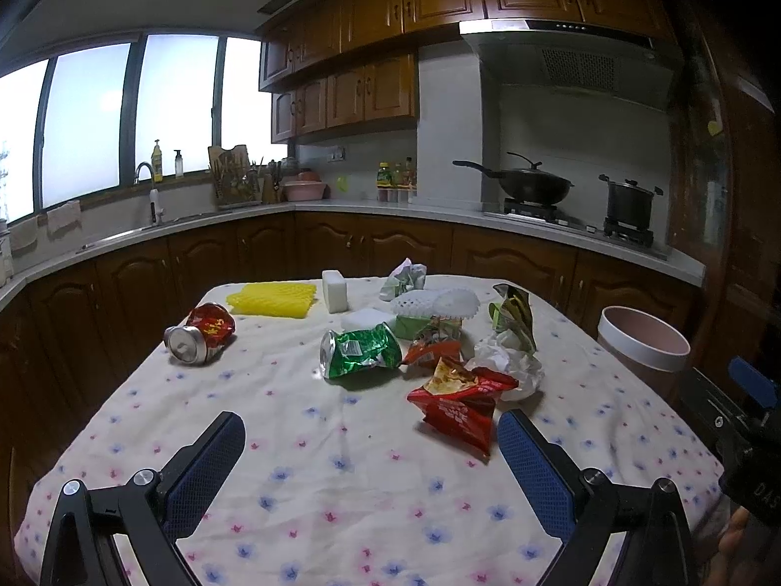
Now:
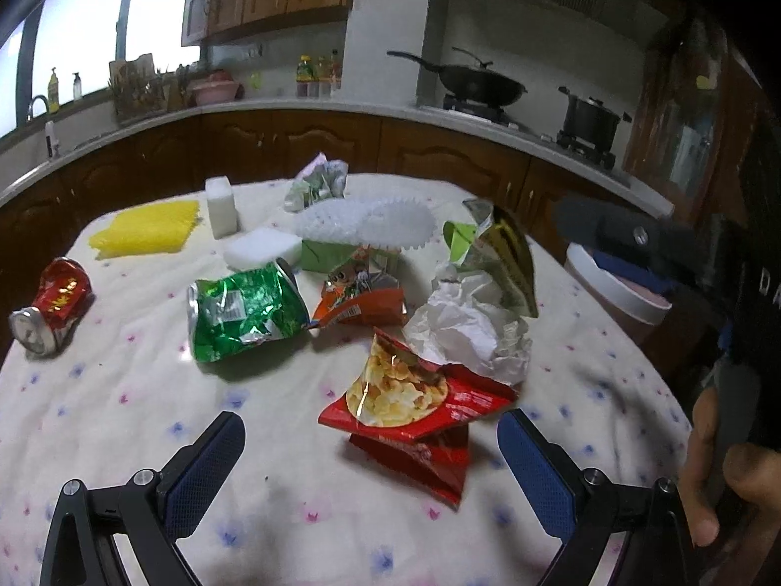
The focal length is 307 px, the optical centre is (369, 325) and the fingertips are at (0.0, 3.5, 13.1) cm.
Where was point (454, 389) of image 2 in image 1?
[482, 381]
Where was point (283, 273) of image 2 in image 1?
[388, 329]
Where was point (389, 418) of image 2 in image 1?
[446, 392]
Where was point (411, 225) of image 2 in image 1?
[466, 304]
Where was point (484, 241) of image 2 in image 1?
[504, 308]
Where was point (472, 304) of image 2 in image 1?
[499, 346]
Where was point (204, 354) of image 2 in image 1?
[336, 370]
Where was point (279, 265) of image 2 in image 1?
[385, 324]
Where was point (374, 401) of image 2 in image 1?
[438, 385]
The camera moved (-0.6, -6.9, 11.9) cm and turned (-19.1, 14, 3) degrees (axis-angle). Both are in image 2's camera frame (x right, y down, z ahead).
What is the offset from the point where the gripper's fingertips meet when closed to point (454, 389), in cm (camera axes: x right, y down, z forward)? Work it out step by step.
Match in image 1: (482, 381)
Lens distortion: small
Corrected for the turn = (482, 381) rotated by (19.1, -14, -3) degrees = (402, 273)
Parallax in y = 273 − 389 = -116 px
Pixels from centre = 273 − 325 = -52 px
Depth = (focal length × move down − pixels from centre × move ahead) ÷ parallax = (307 × (-6.9) − (-52) × 11.9) ÷ (-116) = (-2118.3 − (-618.8)) ÷ (-116) = -1499.5 ÷ (-116) = 12.9 cm
Right of the camera ≈ 3.7 cm
Down from the camera ≈ 2.8 cm
From the fingertips = (right, down, depth) − fingertips = (3.7, 2.8, 12.9) − (0.0, 3.5, 13.1) = (3.7, -0.7, -0.2) cm
Between the fingers? maybe
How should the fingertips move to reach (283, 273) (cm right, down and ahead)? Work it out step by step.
Match in image 1: (388, 329)
Lens distortion: small
Corrected for the turn = (388, 329) rotated by (19.1, -14, -3) degrees = (308, 223)
Parallax in y = 223 − 273 = -50 px
Pixels from centre = 223 − 325 = -102 px
Depth = (focal length × move down − pixels from centre × move ahead) ÷ parallax = (307 × (-6.9) − (-102) × 11.9) ÷ (-50) = (-2118.3 − (-1213.8)) ÷ (-50) = -904.5 ÷ (-50) = 18.1 cm
Right of the camera ≈ -5.3 cm
Down from the camera ≈ -3.2 cm
From the fingertips = (right, down, depth) − fingertips = (-5.3, -3.2, 18.1) − (0.0, 3.5, 13.1) = (-5.3, -6.7, 5.0) cm
Between the fingers? no
